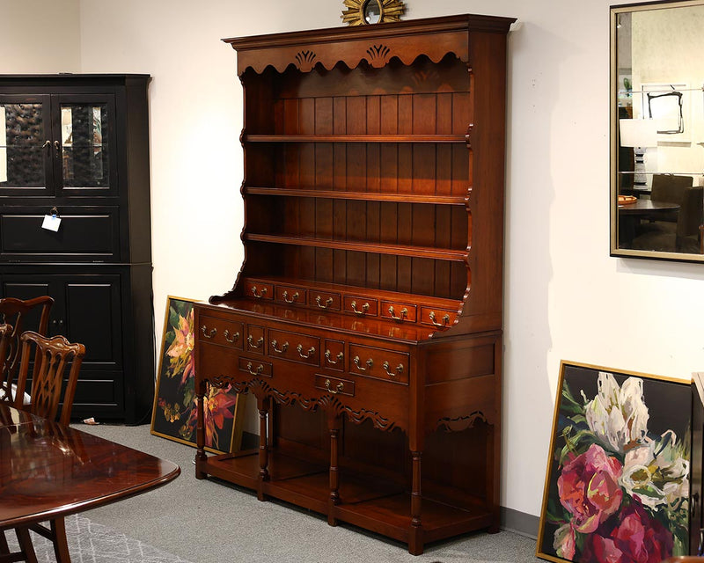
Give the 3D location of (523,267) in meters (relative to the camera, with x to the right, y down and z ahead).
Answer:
(0.73, -0.06, 4.27)

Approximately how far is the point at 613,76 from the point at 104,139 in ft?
11.1

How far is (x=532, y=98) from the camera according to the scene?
416 cm

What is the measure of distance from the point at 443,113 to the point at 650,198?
1089mm

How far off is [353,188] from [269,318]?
2.49ft

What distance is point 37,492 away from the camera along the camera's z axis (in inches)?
103

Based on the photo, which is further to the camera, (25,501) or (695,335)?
(695,335)

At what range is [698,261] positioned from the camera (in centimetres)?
359

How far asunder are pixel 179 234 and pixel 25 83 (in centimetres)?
130

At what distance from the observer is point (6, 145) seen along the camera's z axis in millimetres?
6066

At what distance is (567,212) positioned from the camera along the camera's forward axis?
409 centimetres

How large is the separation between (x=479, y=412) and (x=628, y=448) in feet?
2.29

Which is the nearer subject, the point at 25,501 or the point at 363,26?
the point at 25,501

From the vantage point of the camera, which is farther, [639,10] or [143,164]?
[143,164]

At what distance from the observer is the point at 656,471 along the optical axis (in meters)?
3.76

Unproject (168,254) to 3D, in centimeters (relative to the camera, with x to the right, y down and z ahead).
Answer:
(-113, -16, 615)

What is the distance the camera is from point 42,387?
3.61 meters

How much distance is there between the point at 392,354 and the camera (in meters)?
4.10

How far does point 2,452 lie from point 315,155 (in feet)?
8.23

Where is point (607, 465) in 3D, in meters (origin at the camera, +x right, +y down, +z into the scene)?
(1.00, 0.72, 3.92)

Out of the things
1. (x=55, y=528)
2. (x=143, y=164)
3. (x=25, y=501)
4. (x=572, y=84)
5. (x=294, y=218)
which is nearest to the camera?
(x=25, y=501)

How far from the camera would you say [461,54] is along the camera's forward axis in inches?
159

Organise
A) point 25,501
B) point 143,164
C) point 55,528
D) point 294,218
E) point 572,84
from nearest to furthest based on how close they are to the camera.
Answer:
point 25,501, point 55,528, point 572,84, point 294,218, point 143,164
